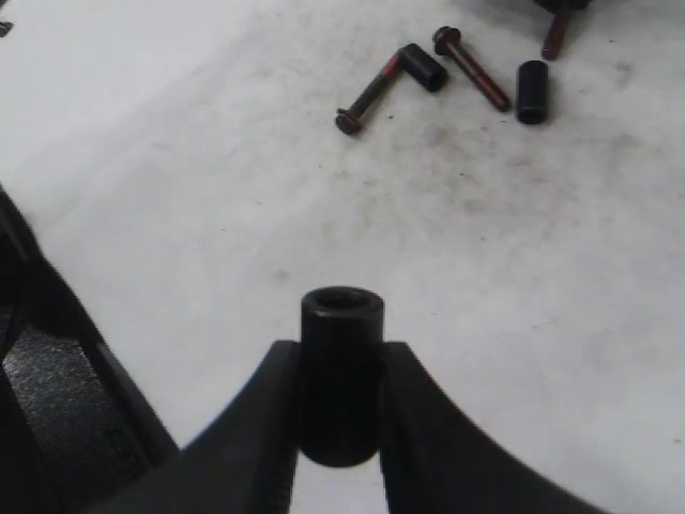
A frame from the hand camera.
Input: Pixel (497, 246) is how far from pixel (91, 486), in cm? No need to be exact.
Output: roughly 29 centimeters
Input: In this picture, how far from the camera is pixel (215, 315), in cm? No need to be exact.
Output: roughly 36 centimeters
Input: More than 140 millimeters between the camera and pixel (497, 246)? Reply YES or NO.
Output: YES
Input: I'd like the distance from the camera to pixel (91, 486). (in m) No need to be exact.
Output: roughly 0.33 meters
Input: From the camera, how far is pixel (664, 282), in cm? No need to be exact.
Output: roughly 26 centimeters
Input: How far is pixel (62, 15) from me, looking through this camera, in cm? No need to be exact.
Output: roughly 60 centimeters
